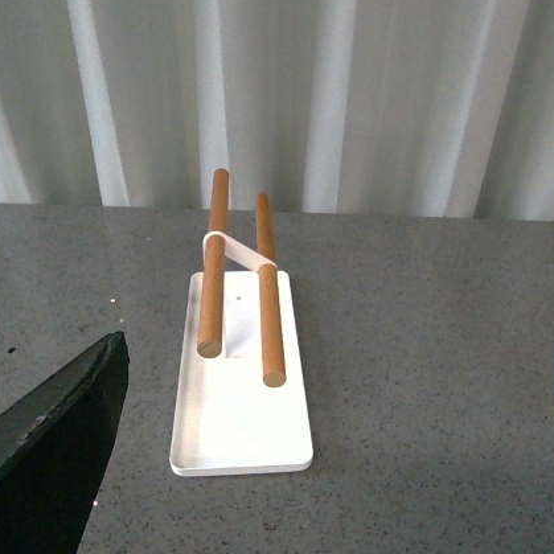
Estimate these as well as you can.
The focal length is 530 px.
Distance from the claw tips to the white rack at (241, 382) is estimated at 37 centimetres.
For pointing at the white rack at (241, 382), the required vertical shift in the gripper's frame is down.
